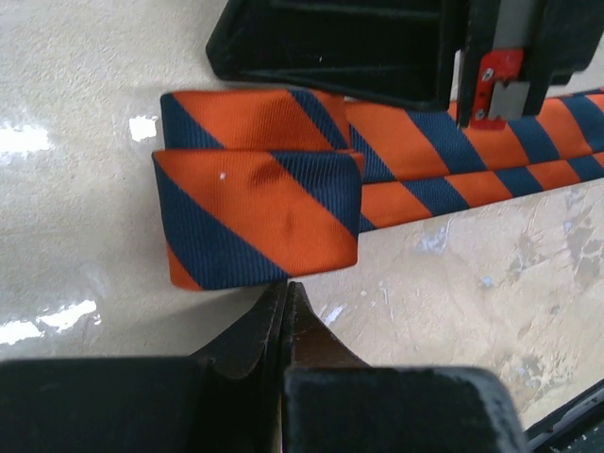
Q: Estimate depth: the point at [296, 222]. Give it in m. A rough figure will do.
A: roughly 0.11 m
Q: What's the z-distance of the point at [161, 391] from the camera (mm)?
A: roughly 32 mm
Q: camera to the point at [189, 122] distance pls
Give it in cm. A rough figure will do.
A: roughly 10 cm
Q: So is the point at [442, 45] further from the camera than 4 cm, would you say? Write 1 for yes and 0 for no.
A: 1
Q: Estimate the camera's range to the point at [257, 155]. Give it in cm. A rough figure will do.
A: roughly 10 cm
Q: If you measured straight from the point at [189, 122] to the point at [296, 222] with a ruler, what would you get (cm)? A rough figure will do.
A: roughly 4 cm
